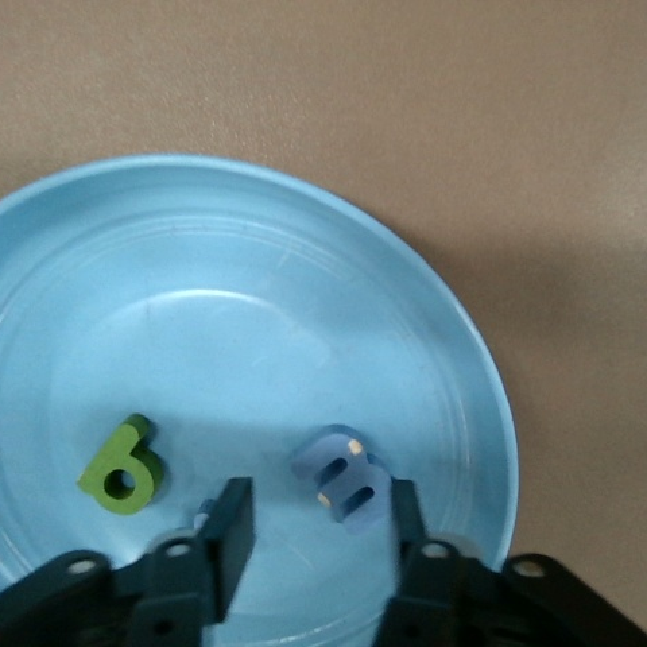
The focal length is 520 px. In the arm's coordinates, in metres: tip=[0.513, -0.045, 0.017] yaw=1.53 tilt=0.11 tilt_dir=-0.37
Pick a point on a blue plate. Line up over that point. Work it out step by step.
Blue plate: pixel (208, 295)
Where the gripper would land: (322, 507)
Offset right in the image ≈ -0.035 m
Offset up in the image ≈ 0.072 m
Image right, in the arm's axes = (cos(yaw), sin(yaw)) = (cos(1.53), sin(1.53)) = (0.041, 0.999)
Image up, in the arm's axes = (-sin(yaw), cos(yaw)) = (-0.999, 0.041)
Move = offset right × image right + offset up × image up = -0.035 × (0.041, 0.999) + 0.072 × (-0.999, 0.041) = (-0.073, -0.032) m
New position = tip + move = (0.513, -0.045) + (-0.073, -0.032) = (0.440, -0.077) m
Distance to move = √((-0.073)² + (-0.032)²) = 0.080 m
Lined up before moving (within 0.02 m)? 0.080 ≥ 0.02, so no
